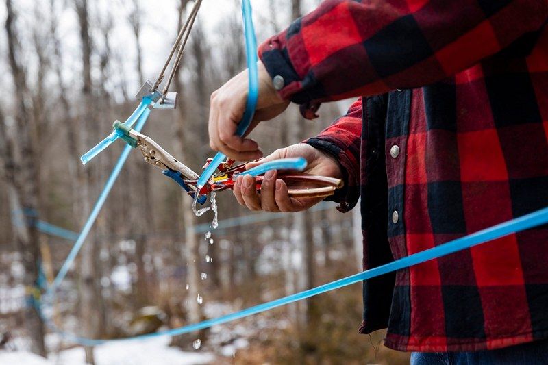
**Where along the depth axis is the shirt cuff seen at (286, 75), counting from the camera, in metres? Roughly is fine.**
It's roughly 0.85 m from the lens.

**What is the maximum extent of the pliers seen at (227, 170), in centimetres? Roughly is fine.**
Looks like 31 cm.

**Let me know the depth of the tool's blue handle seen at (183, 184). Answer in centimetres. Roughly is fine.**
Approximately 109 cm.

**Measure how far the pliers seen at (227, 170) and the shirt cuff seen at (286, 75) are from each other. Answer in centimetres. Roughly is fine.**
29 cm or so.

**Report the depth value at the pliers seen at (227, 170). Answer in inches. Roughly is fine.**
The pliers seen at (227, 170) sits about 44 in away.

